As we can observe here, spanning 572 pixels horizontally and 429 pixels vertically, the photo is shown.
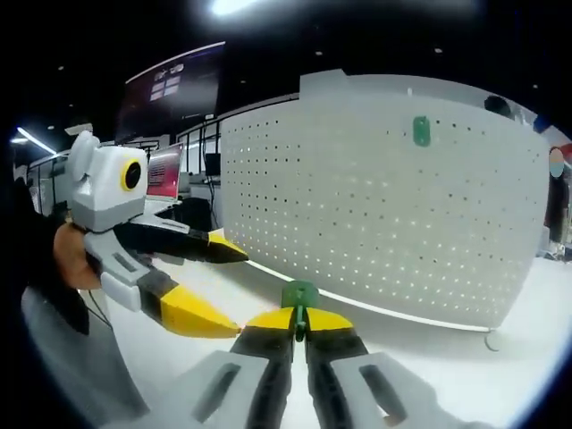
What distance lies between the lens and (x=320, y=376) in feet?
0.16

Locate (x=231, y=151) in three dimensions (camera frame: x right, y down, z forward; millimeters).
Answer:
(-160, -165, 422)

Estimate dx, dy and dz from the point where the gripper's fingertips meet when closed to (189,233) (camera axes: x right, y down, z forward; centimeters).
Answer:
(-11.7, -4.1, 3.7)

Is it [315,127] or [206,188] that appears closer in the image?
[315,127]

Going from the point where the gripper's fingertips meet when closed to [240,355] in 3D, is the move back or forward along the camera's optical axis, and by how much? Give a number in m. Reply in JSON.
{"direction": "back", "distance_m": 0.074}

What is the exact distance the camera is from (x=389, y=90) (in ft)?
6.76

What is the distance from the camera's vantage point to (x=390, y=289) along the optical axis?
11.09 inches

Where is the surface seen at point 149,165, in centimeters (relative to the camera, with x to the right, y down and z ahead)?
(-75.2, -27.2, 72.4)

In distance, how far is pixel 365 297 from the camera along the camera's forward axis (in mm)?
313

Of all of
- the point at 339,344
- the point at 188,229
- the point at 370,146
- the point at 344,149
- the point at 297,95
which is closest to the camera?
the point at 339,344

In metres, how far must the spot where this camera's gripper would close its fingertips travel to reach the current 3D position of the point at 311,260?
0.23

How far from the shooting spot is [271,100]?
3.44 m

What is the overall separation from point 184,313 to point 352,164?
281 mm

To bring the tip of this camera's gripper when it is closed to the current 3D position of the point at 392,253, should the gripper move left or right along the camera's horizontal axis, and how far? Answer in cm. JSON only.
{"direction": "right", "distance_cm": 14.2}

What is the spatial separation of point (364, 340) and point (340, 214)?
0.21m

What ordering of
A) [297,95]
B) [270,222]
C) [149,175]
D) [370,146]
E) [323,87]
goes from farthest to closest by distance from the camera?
[297,95] → [323,87] → [149,175] → [270,222] → [370,146]

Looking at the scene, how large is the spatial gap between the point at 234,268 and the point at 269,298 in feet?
0.47

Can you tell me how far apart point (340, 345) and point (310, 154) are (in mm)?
297

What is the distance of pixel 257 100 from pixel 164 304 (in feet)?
14.59

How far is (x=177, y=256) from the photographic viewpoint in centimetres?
15.9

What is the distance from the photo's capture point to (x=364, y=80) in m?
2.22

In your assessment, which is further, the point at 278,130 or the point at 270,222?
the point at 270,222

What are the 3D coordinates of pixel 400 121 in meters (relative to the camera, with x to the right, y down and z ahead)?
(0.152, -0.142, 0.217)

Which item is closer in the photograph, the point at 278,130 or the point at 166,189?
the point at 278,130

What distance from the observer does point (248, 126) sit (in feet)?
1.23

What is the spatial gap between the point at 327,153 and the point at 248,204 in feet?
0.73

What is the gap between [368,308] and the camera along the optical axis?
30.9 centimetres
